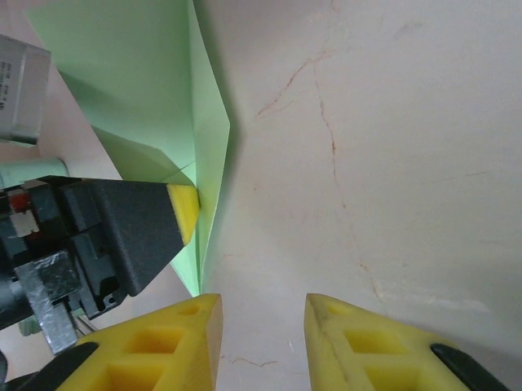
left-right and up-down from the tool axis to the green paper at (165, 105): left: 58 millimetres, up: 35 millimetres
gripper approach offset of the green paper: 123 millimetres
